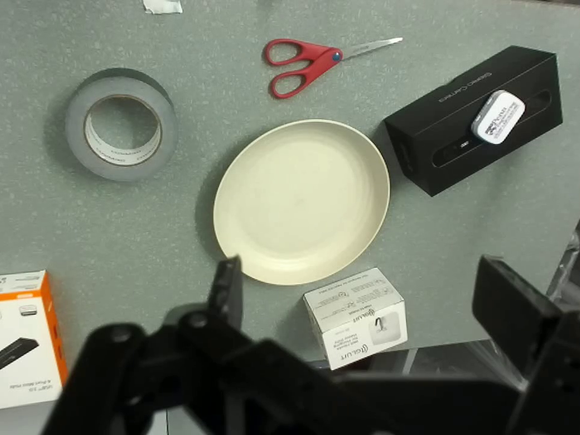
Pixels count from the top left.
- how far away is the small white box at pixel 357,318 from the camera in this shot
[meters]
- The small white box at pixel 357,318 lies at roughly 0.66 meters from the camera.
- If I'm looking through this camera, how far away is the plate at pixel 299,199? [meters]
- The camera is separated from the plate at pixel 299,199 by 0.63 meters.
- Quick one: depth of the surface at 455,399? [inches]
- Looking through the camera, the surface at 455,399 is about 4 inches away.
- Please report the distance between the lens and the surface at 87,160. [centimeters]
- In this image, the depth of the surface at 87,160 is roughly 48 centimeters.
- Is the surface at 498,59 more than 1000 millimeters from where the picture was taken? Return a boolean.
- false
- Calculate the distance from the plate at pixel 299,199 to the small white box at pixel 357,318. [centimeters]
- The distance of the plate at pixel 299,199 from the small white box at pixel 357,318 is about 20 centimeters.
